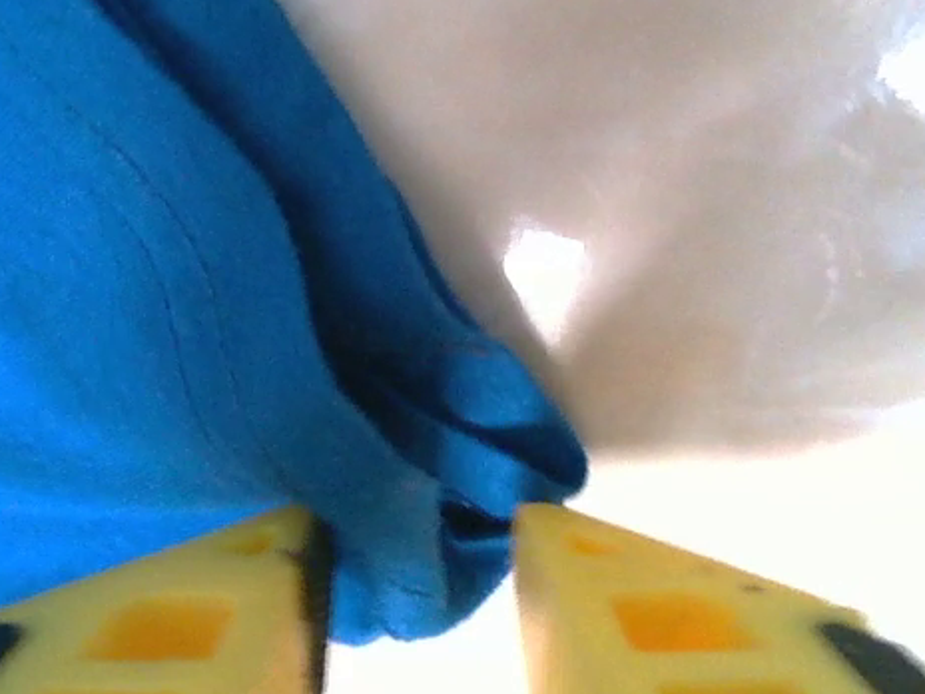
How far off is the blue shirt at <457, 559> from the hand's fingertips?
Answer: About 0.006 m
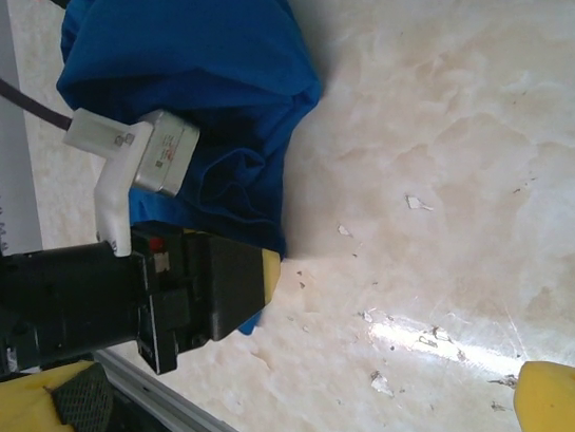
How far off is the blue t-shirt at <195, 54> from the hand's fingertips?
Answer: About 0.180 m
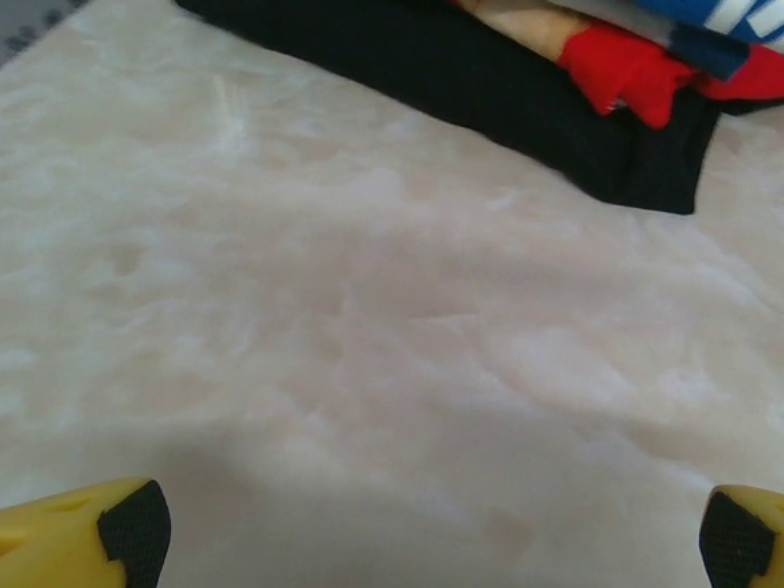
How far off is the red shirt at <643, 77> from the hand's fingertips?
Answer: About 0.161 m
